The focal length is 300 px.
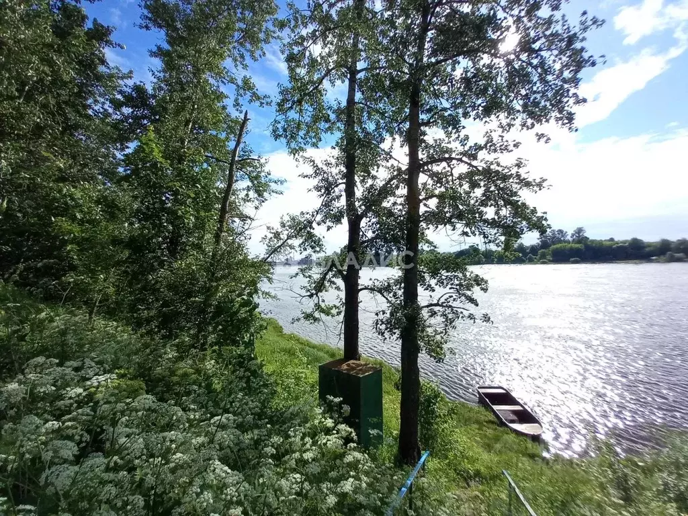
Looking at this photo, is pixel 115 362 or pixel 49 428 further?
pixel 115 362

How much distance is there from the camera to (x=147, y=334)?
21.7 feet

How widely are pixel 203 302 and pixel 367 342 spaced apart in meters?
16.8

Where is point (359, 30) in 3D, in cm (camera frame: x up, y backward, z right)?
(530, -692, 37)

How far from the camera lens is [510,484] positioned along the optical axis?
4.71 m

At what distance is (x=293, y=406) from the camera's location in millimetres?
5145

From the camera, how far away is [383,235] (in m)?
6.95

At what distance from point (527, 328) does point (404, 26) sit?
29059 mm

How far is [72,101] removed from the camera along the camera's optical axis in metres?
12.1

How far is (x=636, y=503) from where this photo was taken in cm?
455

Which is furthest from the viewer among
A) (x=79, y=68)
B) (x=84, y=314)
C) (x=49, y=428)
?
(x=79, y=68)

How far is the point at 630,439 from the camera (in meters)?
12.6

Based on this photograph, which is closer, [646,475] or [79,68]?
[646,475]

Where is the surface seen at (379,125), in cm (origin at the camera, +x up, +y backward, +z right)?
(367, -821, 99)

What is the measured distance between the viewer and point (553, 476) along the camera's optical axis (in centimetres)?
712

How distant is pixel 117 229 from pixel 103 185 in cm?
671

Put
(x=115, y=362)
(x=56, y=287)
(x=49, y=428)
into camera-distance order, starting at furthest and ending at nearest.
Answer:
(x=56, y=287)
(x=115, y=362)
(x=49, y=428)

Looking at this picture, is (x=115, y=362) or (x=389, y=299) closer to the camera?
(x=115, y=362)

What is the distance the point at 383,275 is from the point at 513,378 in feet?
49.3

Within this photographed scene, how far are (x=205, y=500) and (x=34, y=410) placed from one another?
2.08m

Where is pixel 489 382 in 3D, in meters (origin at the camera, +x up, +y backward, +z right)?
(-7.52, -17.92, 8.78)

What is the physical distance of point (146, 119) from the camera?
12789mm

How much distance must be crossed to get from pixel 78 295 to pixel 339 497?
8.32 meters
